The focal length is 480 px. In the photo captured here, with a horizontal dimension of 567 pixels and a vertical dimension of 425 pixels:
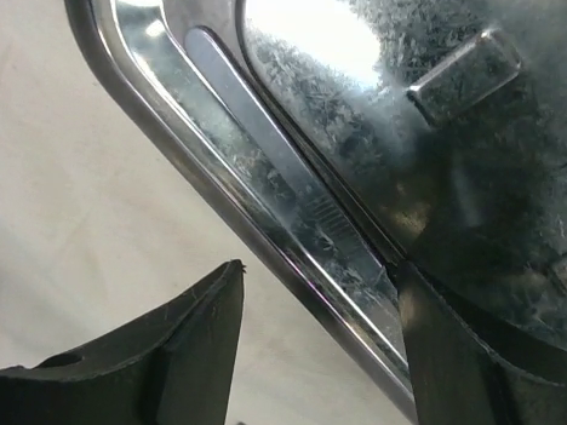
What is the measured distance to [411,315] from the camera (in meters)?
0.122

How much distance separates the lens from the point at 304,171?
13.4 cm

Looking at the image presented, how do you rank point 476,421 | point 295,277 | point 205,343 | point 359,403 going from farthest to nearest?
point 359,403, point 295,277, point 205,343, point 476,421

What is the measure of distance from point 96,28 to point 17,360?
0.781ft

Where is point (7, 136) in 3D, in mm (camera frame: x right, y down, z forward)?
(-103, -29, 187)

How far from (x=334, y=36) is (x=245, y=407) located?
17.2cm

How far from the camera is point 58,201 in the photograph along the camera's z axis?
0.642ft

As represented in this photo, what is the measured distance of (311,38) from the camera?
115 mm

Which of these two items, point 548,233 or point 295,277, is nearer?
point 548,233

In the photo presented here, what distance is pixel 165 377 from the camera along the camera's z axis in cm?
7.7

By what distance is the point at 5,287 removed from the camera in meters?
0.253

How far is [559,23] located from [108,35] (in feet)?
0.370

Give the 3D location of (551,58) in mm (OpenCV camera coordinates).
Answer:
(57, -33, 96)

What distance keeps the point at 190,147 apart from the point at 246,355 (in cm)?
9.7

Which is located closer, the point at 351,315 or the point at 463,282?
the point at 463,282

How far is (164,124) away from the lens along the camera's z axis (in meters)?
0.141

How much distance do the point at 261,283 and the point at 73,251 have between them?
90 millimetres

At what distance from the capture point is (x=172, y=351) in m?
0.081

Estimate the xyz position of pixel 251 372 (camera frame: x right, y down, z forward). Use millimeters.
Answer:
(-13, 68, 203)

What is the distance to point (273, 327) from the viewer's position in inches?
7.13

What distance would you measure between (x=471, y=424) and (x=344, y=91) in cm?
8.0

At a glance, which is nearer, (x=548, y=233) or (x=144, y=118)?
(x=548, y=233)

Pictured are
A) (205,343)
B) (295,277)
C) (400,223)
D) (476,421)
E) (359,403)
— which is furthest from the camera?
(359,403)
